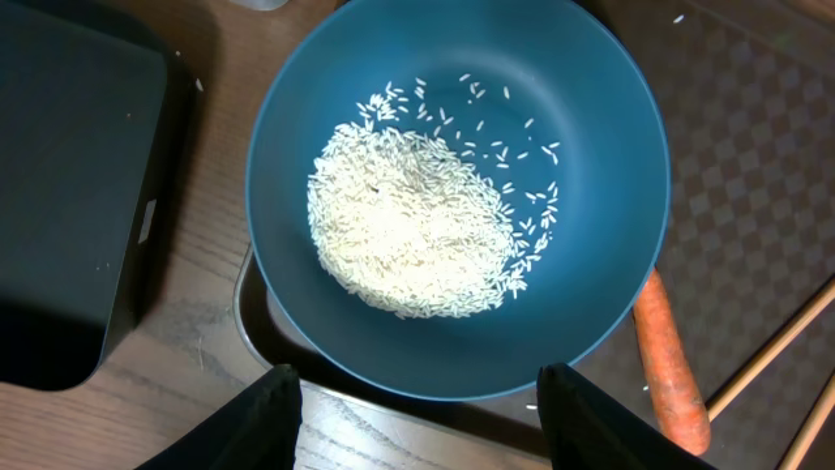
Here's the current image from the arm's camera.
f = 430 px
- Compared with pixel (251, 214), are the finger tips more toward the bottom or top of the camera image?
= bottom
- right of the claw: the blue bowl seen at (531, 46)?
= yes
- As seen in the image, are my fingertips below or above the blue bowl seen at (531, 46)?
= below
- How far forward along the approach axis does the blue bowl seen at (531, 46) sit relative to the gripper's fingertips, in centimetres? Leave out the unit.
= 17
